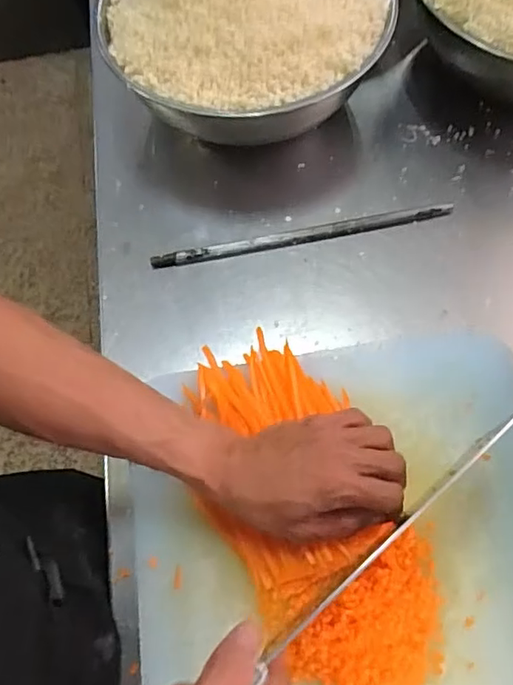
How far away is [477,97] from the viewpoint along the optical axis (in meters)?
0.660

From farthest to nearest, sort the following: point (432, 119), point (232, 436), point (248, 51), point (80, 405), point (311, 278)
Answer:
point (432, 119) → point (311, 278) → point (248, 51) → point (232, 436) → point (80, 405)

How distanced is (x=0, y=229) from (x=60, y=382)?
1644mm

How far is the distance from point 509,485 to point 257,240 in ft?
1.107

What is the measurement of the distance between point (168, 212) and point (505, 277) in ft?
1.208

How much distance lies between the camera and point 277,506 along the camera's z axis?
15.73 inches

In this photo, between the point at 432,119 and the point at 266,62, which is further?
the point at 432,119

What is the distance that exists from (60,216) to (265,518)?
1.703 meters

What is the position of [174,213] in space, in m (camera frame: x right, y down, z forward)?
(-0.093, -0.146, 0.650)

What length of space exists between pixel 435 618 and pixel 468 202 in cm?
42.2

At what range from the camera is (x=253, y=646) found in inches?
12.14

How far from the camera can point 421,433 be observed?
0.482m

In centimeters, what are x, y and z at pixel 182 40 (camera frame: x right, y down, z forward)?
(-7.1, -29.0, 55.1)

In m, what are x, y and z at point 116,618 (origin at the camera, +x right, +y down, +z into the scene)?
(-0.113, 0.221, 0.460)

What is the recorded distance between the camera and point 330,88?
543mm

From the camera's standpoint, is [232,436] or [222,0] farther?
[222,0]

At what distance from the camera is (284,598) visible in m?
0.429

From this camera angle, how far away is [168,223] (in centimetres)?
63.8

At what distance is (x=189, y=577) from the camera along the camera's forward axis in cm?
44.9

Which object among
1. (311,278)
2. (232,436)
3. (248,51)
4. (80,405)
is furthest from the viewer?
(311,278)

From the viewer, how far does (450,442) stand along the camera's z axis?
473mm

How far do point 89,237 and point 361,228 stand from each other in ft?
4.610
